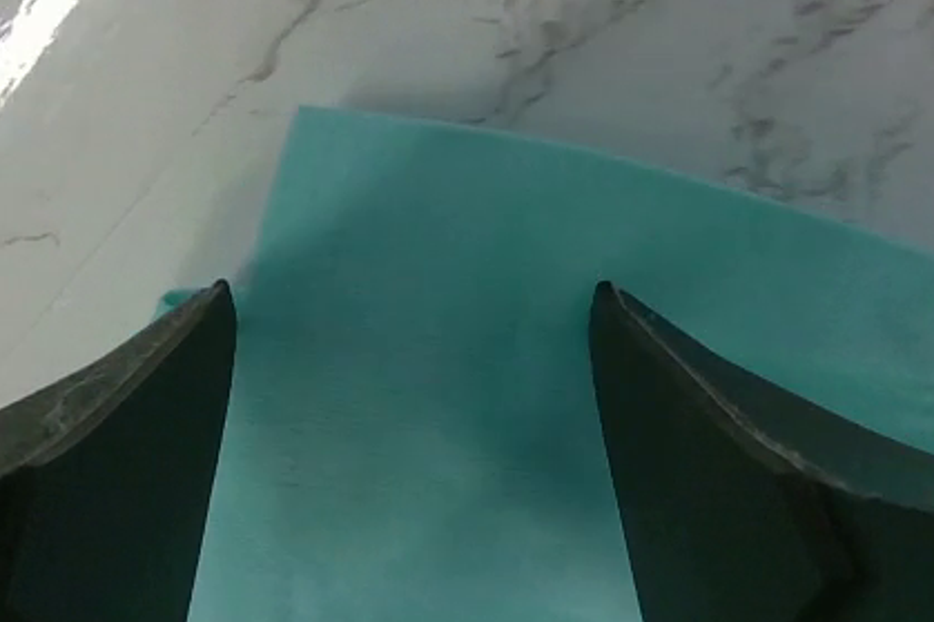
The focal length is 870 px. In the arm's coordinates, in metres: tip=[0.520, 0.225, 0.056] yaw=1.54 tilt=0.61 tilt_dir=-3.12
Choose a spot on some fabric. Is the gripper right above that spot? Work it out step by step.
Fabric: at (415, 556)
Spot straight below the gripper: (411, 278)
Gap right in the image ≈ 0.001 m
Gap up in the image ≈ -0.055 m
Image right, in the arm's axes = (cos(yaw), sin(yaw)) = (cos(1.54), sin(1.54)) = (0.031, 1.000)
Image up, in the arm's axes = (-sin(yaw), cos(yaw)) = (-1.000, 0.031)
Move = gap right × image right + gap up × image up = 0.001 × (0.031, 1.000) + (-0.055) × (-1.000, 0.031) = (0.055, -0.001) m
Target = tip + move = (0.520, 0.225) + (0.055, -0.001) = (0.575, 0.224) m
Distance to move = √(0.055² + (-0.001)²) = 0.055 m
Lined up (within 0.02 m)? 0.055 ≥ 0.02, so no
